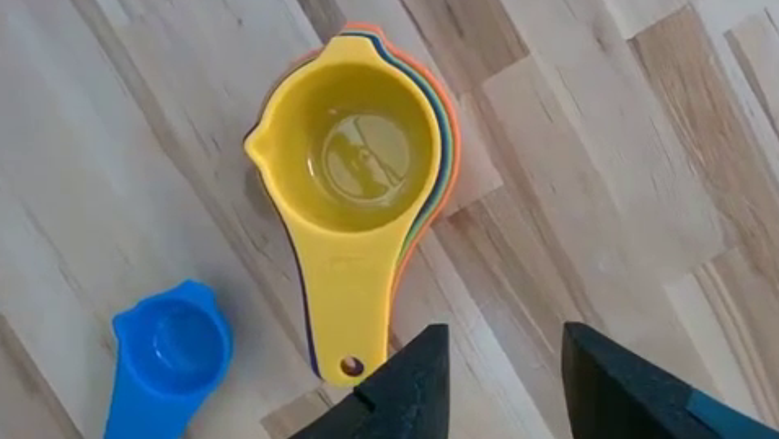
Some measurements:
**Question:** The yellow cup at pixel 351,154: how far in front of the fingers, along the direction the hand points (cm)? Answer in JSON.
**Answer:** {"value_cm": 15.1}

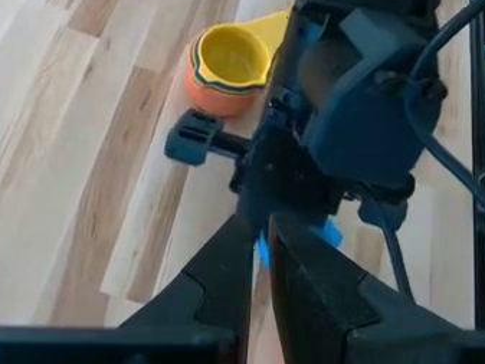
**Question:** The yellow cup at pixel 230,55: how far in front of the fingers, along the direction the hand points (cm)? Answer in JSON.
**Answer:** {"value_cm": 38.7}

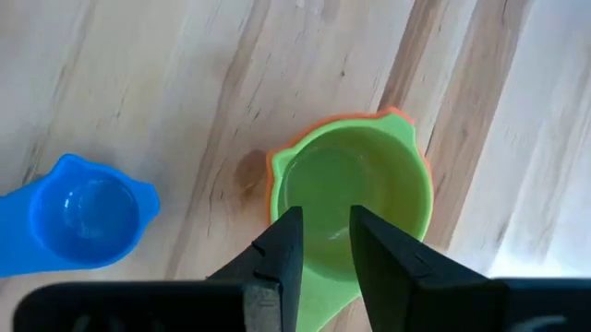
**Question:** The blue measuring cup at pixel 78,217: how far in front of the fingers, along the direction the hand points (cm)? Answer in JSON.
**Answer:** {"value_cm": 4.5}

